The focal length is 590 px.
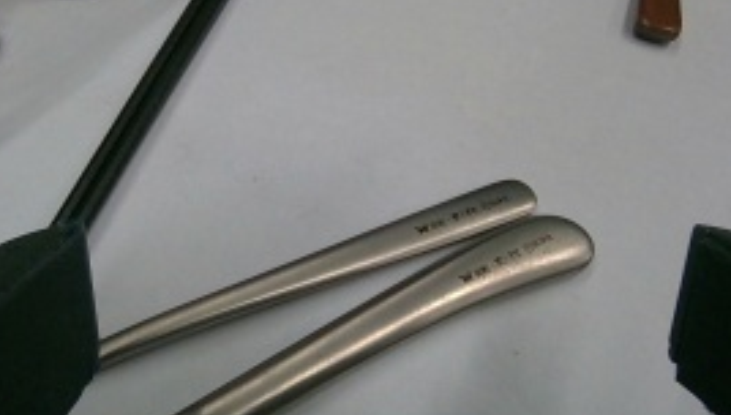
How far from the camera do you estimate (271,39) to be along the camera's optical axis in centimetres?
20.1

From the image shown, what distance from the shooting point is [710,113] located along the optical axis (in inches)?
7.99

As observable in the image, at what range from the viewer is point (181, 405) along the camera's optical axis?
12.6cm

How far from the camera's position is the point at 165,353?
0.434 ft

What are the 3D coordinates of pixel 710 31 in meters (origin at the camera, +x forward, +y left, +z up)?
(0.232, -0.131, 0.067)

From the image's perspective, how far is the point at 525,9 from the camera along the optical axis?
0.747ft

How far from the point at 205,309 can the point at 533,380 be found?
7.8 cm

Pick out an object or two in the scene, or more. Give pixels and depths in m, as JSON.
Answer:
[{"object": "black chopstick", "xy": [173, 53], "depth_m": 0.187}]

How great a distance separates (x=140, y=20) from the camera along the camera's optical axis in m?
0.199

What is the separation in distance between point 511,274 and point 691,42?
0.138 meters

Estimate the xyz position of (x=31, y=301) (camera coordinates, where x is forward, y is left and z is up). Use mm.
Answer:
(67, 39, -11)

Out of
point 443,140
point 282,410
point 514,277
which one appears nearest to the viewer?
point 282,410

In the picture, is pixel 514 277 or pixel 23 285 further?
pixel 514 277

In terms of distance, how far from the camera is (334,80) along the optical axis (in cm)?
19.2

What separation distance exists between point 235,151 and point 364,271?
54mm

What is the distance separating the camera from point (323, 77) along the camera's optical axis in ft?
0.631

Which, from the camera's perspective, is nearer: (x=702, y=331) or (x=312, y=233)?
(x=702, y=331)

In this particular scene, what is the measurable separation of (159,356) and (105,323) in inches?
0.62
